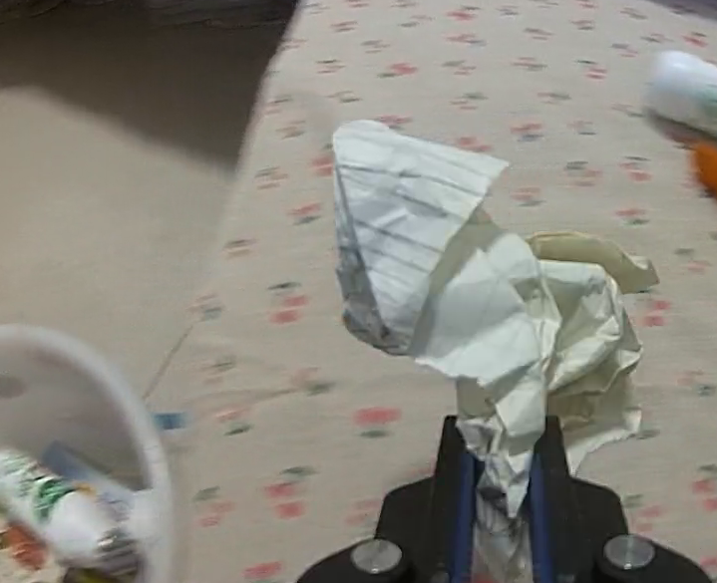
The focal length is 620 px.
<question>distance camera the surface at (255, 489)</question>
<answer>I'd say 8.3 inches.</answer>
<question>Estimate how far from the lens the surface at (646, 557) is.</question>
<answer>2.6 inches or so.</answer>
<question>Figure out whether the surface at (255, 245) or the surface at (83, 239) is nearer the camera.</question>
<answer>The closer one is the surface at (255, 245).</answer>
<question>Does the surface at (267, 581) or the surface at (511, 462) sit farther from the camera?</question>
<answer>My answer is the surface at (267, 581).</answer>
<question>For this image, determine the depth of the surface at (592, 408).</question>
<answer>4.5 inches from the camera.</answer>
